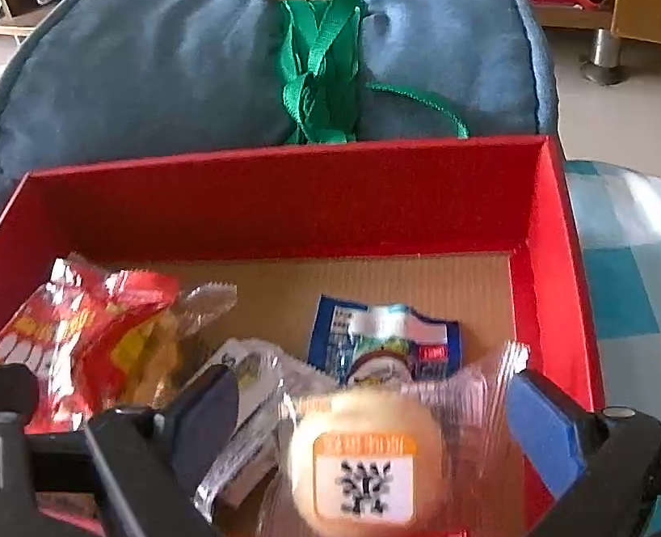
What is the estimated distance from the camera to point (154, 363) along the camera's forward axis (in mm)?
250

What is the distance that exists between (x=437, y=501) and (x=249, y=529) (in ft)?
0.268

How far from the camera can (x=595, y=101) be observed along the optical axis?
796mm

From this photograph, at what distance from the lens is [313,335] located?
0.277 m

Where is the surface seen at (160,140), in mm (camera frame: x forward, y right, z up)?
(325, -97, 71)

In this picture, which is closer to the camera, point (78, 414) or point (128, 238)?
point (78, 414)

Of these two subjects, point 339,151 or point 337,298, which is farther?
point 337,298

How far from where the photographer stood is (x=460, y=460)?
0.640 feet

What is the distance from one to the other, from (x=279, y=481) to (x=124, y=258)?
0.588ft

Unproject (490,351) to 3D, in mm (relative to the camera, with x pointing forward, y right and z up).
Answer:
(270, 73, -39)

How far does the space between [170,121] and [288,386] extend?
0.560ft

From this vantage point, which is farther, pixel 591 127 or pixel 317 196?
pixel 591 127

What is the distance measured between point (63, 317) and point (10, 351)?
0.029 m

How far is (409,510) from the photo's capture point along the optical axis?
0.187m

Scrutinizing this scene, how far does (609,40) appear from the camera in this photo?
0.759 meters

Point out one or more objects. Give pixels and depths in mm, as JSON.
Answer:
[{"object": "round bun", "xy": [363, 467], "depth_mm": 195}, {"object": "blue packet", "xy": [387, 337], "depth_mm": 273}]

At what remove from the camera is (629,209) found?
30.7cm

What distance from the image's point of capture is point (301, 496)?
0.658ft
